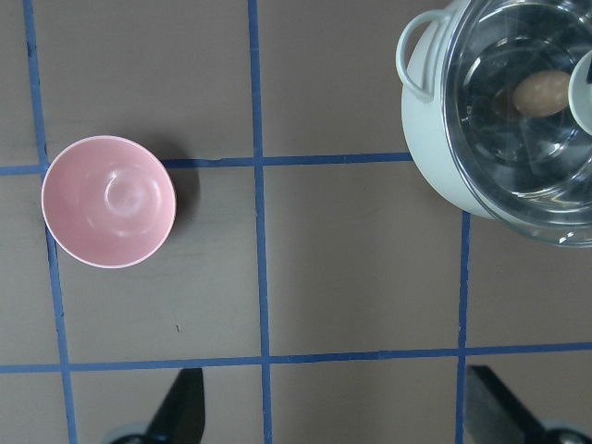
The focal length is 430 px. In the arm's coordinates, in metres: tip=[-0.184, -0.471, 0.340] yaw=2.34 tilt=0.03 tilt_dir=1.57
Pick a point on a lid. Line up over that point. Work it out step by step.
Lid: at (521, 147)
Spot straight below the gripper: (303, 236)
Gap right in the picture: about 0.230 m
Gap up in the picture: about 0.097 m
Picture right, in the arm's axes = (cos(yaw), sin(yaw)) = (cos(2.34), sin(2.34)) = (-0.696, 0.718)
Picture up, in the arm's axes = (-sin(yaw), cos(yaw)) = (-0.718, -0.696)
Move = gap right * picture right + gap up * picture up = 0.230 * (-0.696, 0.718) + 0.097 * (-0.718, -0.696) = (-0.230, 0.098) m
Goal = tip + move = (-0.184, -0.471) + (-0.230, 0.098) = (-0.414, -0.373) m
Distance to move = sqrt((-0.230)^2 + 0.098^2) = 0.250 m
Already lined up (within 0.02 m)? 0.250 >= 0.02, so no
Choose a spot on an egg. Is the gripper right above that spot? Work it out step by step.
Egg: at (539, 96)
Spot straight below the gripper: (303, 236)
Gap right in the picture: about 0.229 m
Gap up in the picture: about 0.144 m
Picture right, in the arm's axes = (cos(yaw), sin(yaw)) = (cos(2.34), sin(2.34)) = (-0.696, 0.718)
Picture up, in the arm's axes = (-sin(yaw), cos(yaw)) = (-0.718, -0.696)
Move = gap right * picture right + gap up * picture up = 0.229 * (-0.696, 0.718) + 0.144 * (-0.718, -0.696) = (-0.263, 0.064) m
Goal = tip + move = (-0.184, -0.471) + (-0.263, 0.064) = (-0.447, -0.407) m
Distance to move = sqrt((-0.263)^2 + 0.064^2) = 0.271 m
Lined up (within 0.02 m)? 0.271 >= 0.02, so no
